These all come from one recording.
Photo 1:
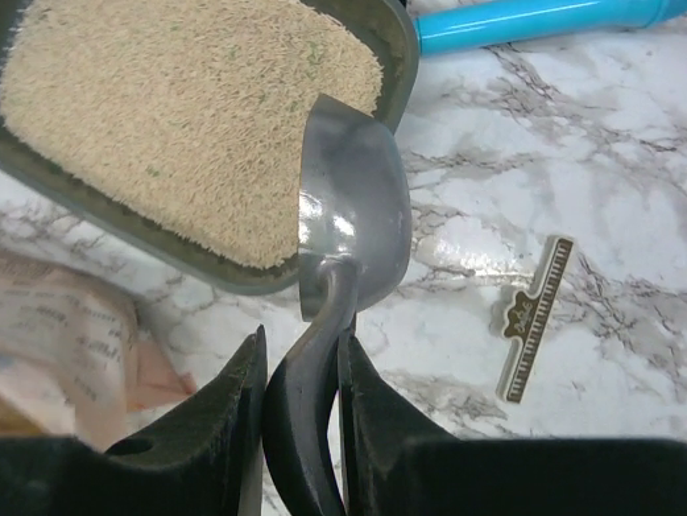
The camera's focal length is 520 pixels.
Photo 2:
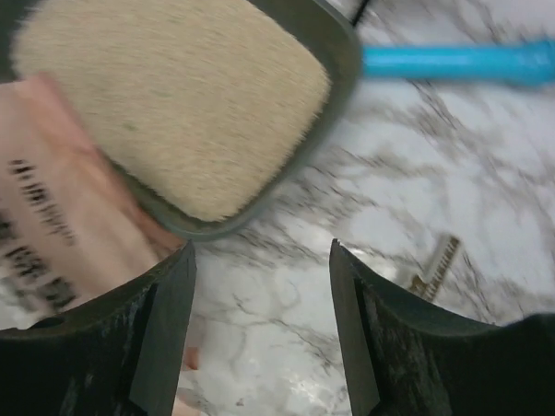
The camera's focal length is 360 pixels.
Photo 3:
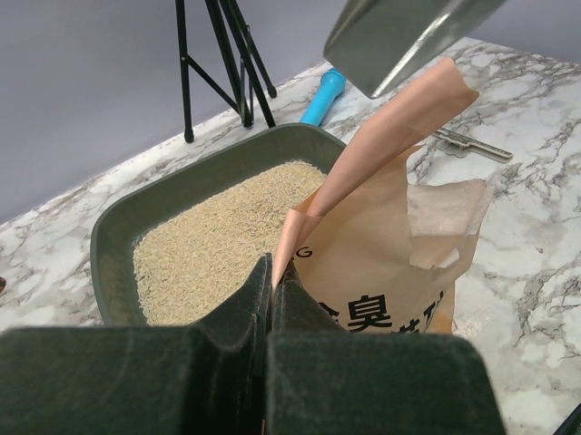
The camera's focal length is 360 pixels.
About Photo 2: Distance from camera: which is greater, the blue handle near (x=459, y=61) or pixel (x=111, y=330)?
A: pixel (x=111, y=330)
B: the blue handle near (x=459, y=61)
B: the blue handle near (x=459, y=61)

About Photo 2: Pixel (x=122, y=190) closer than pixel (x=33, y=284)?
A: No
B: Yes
A: No

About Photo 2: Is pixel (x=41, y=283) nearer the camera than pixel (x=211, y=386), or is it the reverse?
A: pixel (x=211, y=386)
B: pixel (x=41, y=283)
B: pixel (x=41, y=283)

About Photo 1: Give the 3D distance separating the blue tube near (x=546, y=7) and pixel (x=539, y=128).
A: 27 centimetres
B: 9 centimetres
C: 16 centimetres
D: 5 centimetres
B: 9 centimetres

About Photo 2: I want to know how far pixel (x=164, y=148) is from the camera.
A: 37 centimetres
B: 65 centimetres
A: 37 centimetres

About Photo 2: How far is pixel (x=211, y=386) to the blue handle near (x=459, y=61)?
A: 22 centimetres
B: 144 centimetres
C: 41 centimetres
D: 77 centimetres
C: 41 centimetres

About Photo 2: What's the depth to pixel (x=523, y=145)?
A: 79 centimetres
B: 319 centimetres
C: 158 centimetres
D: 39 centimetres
D: 39 centimetres

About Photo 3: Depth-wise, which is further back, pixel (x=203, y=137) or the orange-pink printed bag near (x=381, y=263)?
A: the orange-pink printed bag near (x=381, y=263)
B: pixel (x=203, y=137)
B: pixel (x=203, y=137)

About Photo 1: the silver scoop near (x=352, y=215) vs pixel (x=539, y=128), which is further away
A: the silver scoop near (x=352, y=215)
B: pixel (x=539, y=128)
B: pixel (x=539, y=128)

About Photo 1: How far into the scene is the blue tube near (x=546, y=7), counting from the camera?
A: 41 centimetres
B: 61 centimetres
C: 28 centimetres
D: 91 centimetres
A: 41 centimetres

